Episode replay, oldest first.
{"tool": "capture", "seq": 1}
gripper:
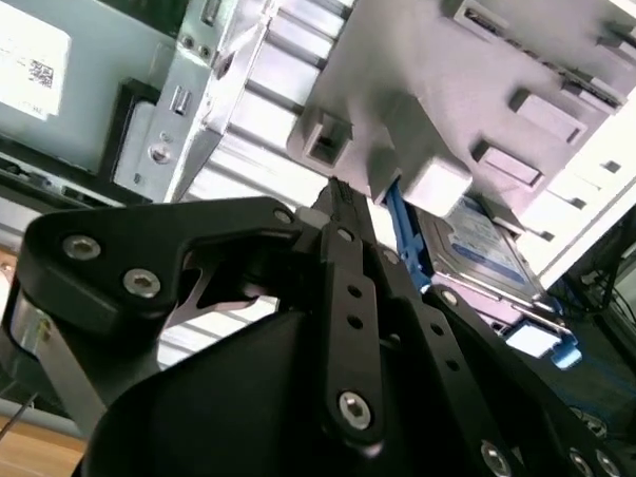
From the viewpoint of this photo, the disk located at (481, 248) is 284 mm away.
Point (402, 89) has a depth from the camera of 321 mm.
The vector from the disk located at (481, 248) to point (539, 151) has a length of 119 mm.
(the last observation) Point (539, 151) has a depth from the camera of 341 mm.
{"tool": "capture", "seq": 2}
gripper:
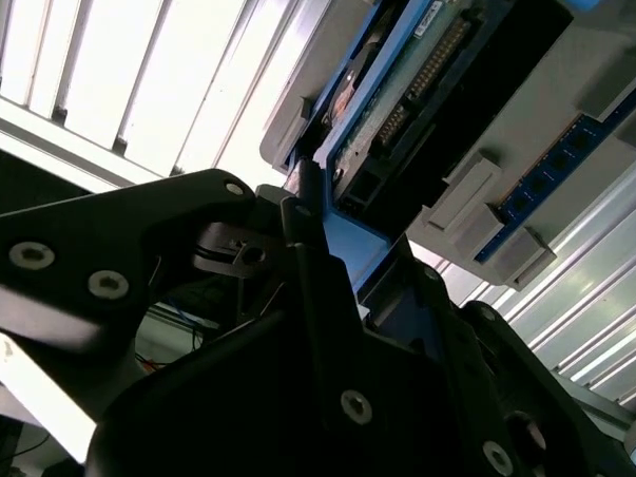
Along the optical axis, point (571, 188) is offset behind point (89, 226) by 190 mm.
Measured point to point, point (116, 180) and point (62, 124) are 47 mm apart.
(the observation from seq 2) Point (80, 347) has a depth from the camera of 67 mm.
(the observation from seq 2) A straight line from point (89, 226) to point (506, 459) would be 86 mm long.
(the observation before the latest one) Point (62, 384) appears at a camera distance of 75 mm.
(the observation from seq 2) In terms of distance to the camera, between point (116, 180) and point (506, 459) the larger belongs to point (116, 180).
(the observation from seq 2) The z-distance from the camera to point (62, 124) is 262 mm.
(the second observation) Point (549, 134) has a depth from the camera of 250 mm.
